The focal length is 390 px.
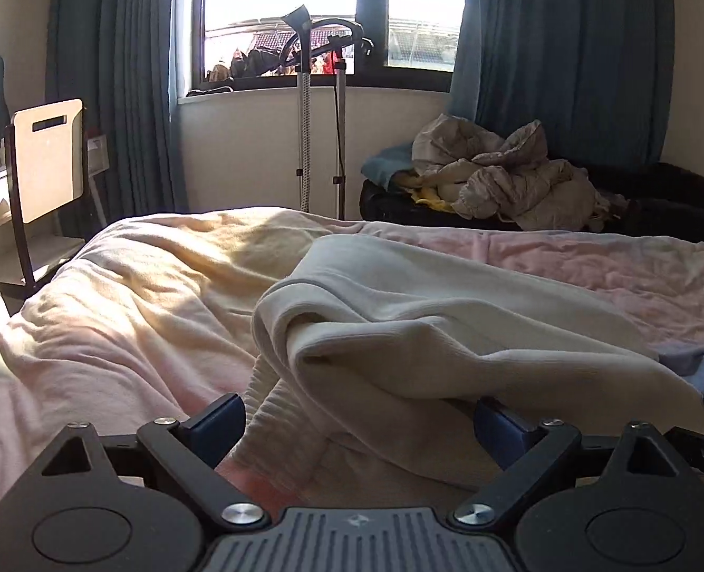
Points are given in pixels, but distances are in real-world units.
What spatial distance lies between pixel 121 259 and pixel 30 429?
255mm

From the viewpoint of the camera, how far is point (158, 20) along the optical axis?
48.56 inches

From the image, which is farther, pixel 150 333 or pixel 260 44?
pixel 260 44

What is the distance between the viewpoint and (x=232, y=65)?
164.2 cm

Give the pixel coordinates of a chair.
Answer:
(47, 164)

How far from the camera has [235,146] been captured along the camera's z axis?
1601mm

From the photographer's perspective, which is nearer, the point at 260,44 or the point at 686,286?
the point at 686,286

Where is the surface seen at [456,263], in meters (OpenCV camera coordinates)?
(0.082, -0.018, 0.304)

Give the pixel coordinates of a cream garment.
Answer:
(416, 322)

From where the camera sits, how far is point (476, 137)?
4.460ft

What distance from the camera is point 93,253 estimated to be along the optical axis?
430 mm

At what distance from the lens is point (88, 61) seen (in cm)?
127.3

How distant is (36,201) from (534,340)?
1312mm

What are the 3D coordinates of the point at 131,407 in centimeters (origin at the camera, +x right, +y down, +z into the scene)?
(-15.1, 8.1, 23.0)

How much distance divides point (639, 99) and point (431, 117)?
1.139 metres

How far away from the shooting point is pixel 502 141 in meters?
1.319

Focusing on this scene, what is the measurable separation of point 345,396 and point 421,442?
3.6 cm

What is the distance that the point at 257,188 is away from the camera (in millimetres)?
1681

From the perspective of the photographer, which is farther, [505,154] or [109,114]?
[109,114]
